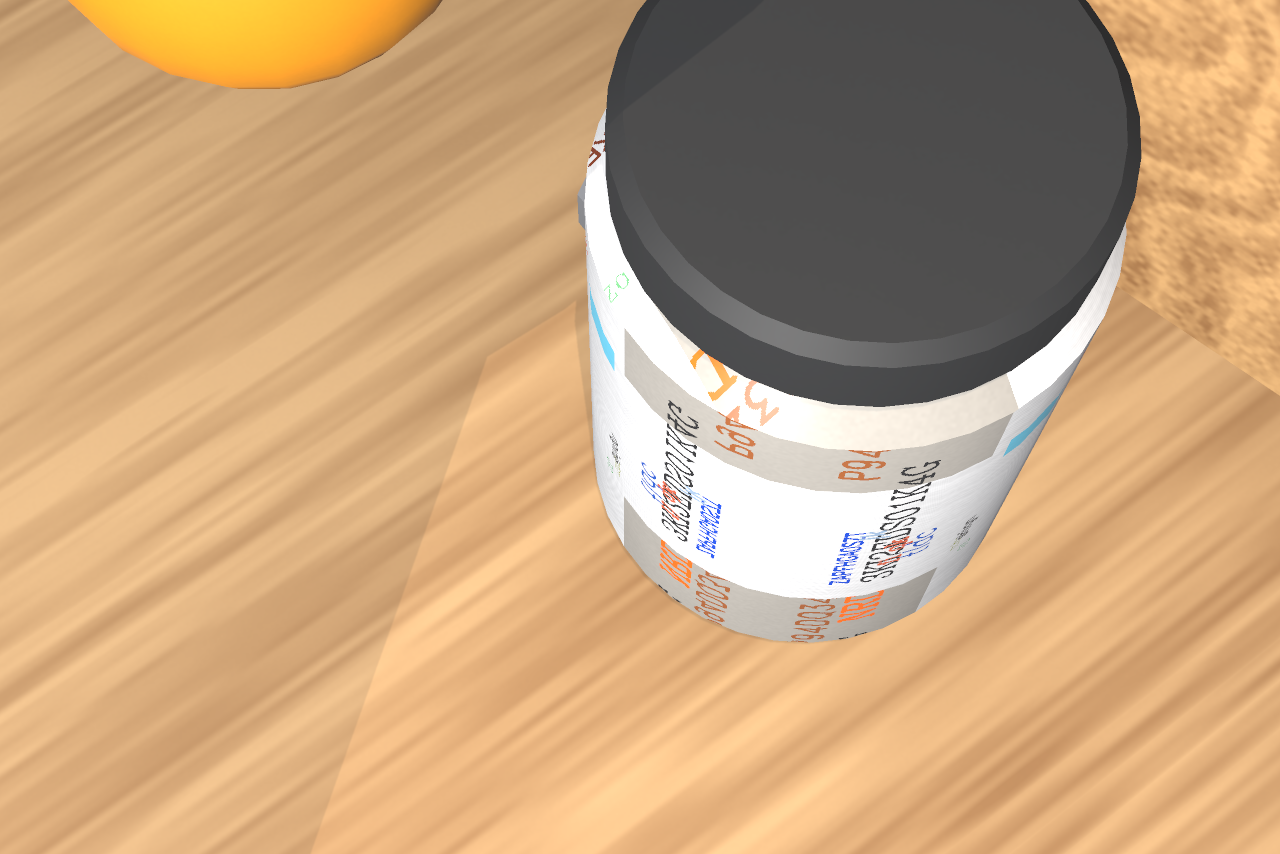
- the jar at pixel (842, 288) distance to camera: 21.0 centimeters
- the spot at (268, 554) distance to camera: 31.2 centimeters
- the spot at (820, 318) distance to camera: 20.9 centimeters
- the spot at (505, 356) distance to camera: 32.5 centimeters
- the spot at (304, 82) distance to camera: 32.2 centimeters
